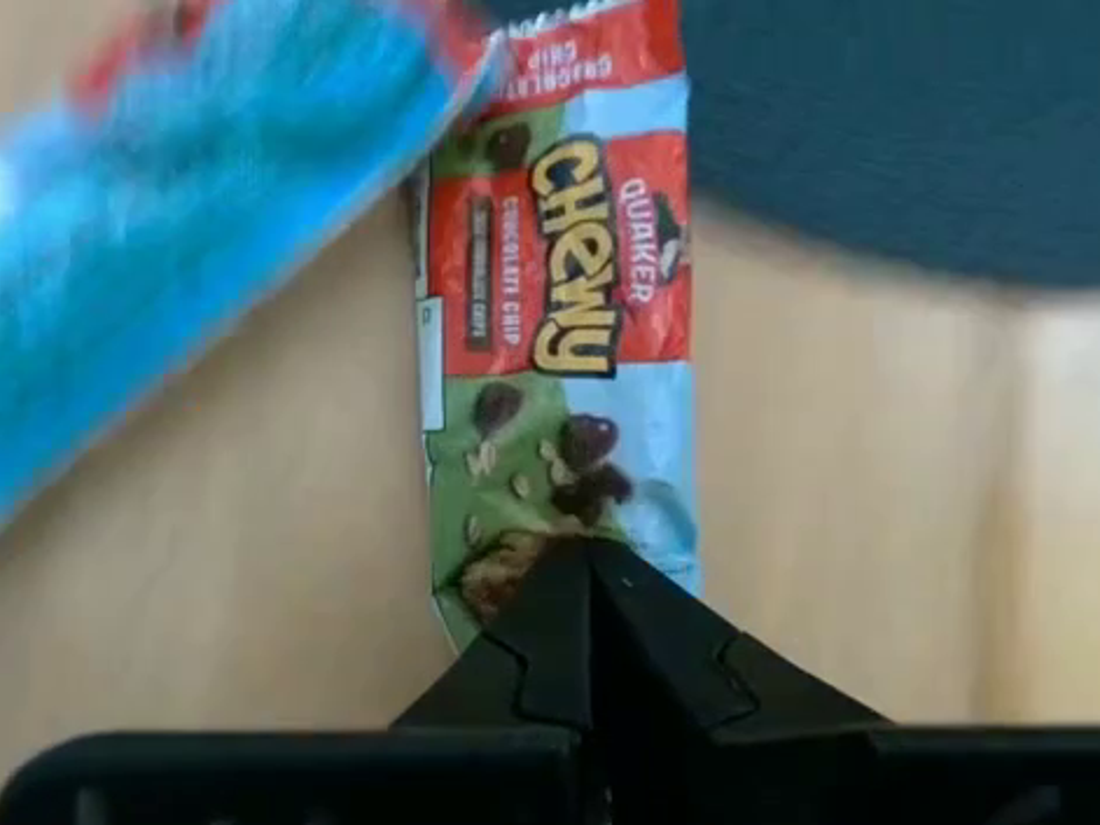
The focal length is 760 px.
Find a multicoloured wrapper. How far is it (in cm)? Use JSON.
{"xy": [554, 213], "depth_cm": 10.0}
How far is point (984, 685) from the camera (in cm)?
11.3
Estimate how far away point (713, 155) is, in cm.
11.4
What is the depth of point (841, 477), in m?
0.112
